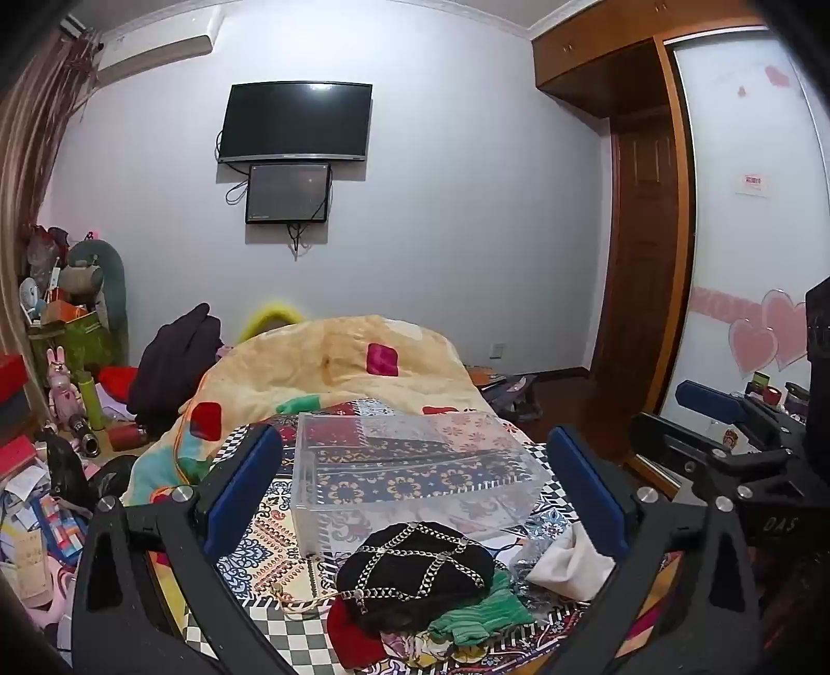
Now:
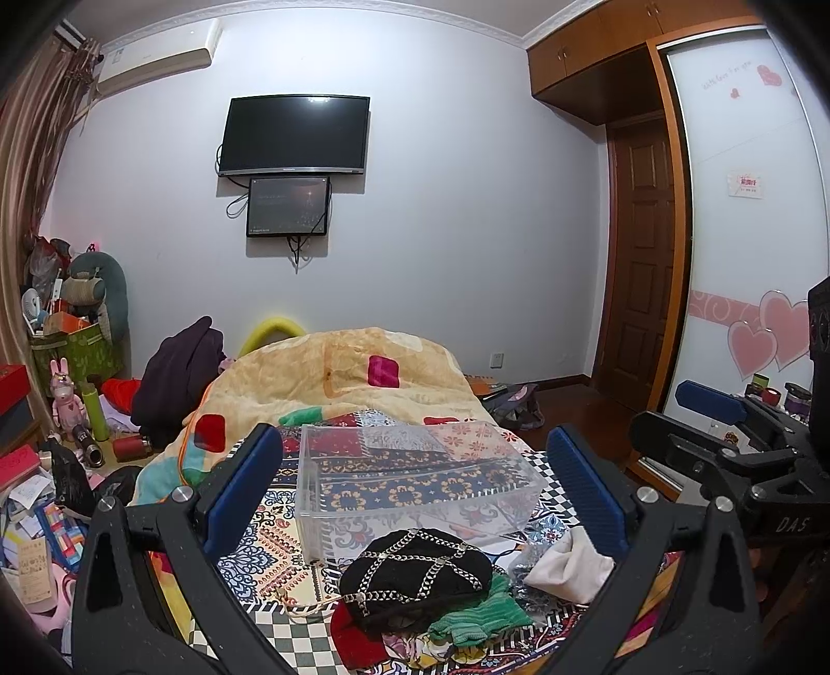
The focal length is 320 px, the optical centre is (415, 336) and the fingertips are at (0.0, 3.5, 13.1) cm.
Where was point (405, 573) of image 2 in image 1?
[405, 569]
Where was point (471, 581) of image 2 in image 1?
[473, 578]
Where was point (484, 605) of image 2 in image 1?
[486, 602]
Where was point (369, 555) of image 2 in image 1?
[367, 550]
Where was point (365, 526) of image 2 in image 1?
[363, 518]
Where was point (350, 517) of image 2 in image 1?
[348, 510]
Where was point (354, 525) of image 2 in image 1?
[352, 518]
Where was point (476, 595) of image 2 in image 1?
[477, 592]
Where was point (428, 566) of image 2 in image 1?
[428, 562]
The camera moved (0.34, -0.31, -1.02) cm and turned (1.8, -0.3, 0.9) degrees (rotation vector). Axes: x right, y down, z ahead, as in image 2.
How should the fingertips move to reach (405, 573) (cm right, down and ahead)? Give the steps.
Same point in image 1: (405, 569)
Lens distortion: too large to triangulate
Depth ≈ 18.5 cm
Right of the camera ≈ -0.7 cm
Down from the camera ≈ 17.2 cm
Offset = (right, down, depth) - fingertips = (-0.7, 17.2, 18.5) - (0.0, 3.5, 13.1) = (-0.7, 13.7, 5.4) cm
Between the fingers? no
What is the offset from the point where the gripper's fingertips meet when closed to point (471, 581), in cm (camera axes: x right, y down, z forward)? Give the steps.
Same point in image 1: (473, 578)
Lens distortion: too large to triangulate
Depth ≈ 18.1 cm
Right of the camera ≈ 4.1 cm
Down from the camera ≈ 18.0 cm
Offset = (right, down, depth) - fingertips = (4.1, 18.0, 18.1) - (0.0, 3.5, 13.1) = (4.1, 14.5, 5.0) cm
Between the fingers? no
